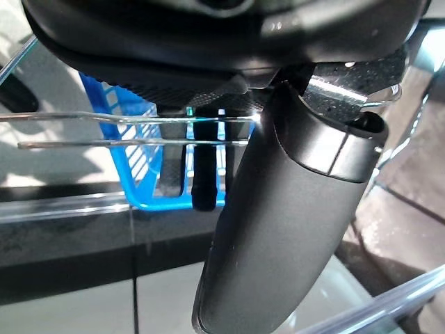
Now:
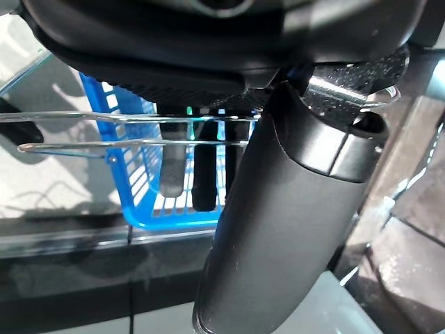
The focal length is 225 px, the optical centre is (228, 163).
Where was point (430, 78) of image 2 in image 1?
[418, 49]
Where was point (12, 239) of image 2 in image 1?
[15, 205]
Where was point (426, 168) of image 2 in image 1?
[410, 138]
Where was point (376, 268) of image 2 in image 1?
[359, 233]
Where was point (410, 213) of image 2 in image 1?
[392, 181]
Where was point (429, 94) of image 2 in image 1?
[417, 65]
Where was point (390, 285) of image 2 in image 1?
[371, 247]
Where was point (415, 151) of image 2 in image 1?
[400, 121]
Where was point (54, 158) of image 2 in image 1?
[51, 125]
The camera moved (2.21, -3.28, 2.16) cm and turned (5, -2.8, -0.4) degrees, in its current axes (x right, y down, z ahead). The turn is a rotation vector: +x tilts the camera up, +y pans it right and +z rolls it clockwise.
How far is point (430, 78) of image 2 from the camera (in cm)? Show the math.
Match in image 1: (418, 49)
Lens distortion: small
Corrected for the turn = (418, 49) rotated by (-5, 2.8, 0.4) degrees = (430, 70)
Parallax in y = 70 - 78 = -8 px, too small to triangulate
Estimated depth ≈ 61.6 cm
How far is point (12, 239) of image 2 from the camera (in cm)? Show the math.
Match in image 1: (15, 205)
Lens distortion: small
Corrected for the turn = (15, 205) rotated by (-5, 2.8, 0.4) degrees = (31, 222)
Parallax in x = 31 - 12 = 19 px
Pixels from centre = 31 - 228 = -197 px
Depth = (focal length · move right - pixels from centre · move ahead) / parallax = (225 · 2.21 - (-197) · 2.16) / 19 = (497.25 - (-425.52)) / 19 = 922.77 / 19 = 48.6 cm
